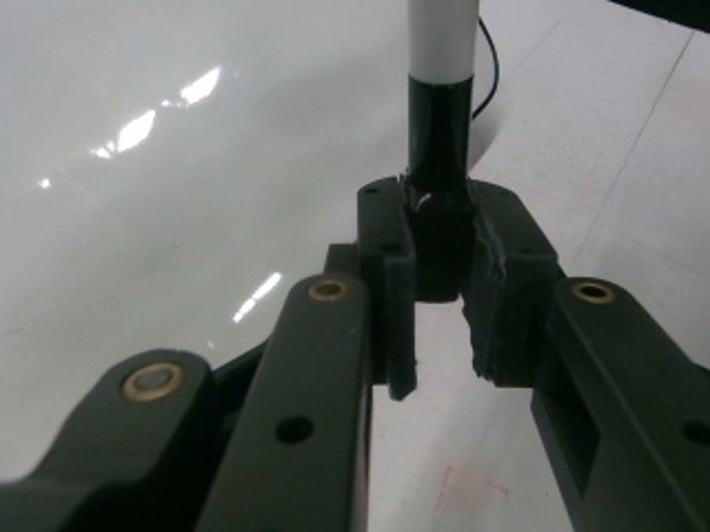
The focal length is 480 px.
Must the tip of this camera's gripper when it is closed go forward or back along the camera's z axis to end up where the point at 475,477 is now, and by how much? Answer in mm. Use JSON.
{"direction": "forward", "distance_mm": 69}

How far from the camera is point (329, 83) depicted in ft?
1.030

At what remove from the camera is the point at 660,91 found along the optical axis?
1.041 ft

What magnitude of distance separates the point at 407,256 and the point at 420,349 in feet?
0.433

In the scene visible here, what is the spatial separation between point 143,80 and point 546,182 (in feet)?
0.833

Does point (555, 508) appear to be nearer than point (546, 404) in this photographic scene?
No

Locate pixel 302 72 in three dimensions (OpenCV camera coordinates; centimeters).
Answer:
(-3.3, -12.7, 32.0)

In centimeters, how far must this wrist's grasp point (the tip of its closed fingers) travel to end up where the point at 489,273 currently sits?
2.3

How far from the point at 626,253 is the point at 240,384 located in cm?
22.8

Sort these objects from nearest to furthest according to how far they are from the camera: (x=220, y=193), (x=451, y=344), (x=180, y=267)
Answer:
1. (x=451, y=344)
2. (x=180, y=267)
3. (x=220, y=193)

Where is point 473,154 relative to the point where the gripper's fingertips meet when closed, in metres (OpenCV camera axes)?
(0.054, -0.061, 0.169)

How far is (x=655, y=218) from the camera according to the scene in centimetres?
25.0

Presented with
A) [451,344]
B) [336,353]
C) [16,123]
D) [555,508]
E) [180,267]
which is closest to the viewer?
[336,353]

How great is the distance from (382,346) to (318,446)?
0.036 metres

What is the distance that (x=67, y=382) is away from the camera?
199 mm

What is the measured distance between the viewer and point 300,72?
0.320m

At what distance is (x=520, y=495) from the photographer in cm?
17.2

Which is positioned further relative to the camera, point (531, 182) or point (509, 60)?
point (509, 60)

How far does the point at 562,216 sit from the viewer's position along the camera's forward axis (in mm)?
251

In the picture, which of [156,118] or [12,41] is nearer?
[156,118]

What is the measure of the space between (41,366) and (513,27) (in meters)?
0.367

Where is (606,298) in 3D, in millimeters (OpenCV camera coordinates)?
(41, 5, 74)

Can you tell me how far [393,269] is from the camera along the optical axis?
80mm

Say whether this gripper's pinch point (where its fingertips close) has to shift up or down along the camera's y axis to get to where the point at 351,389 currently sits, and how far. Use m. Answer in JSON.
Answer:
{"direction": "down", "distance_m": 0.019}

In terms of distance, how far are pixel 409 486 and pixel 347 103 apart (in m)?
0.224

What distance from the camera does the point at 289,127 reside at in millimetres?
288

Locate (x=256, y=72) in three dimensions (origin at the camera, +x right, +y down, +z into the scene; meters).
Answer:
(-0.063, -0.126, 0.319)
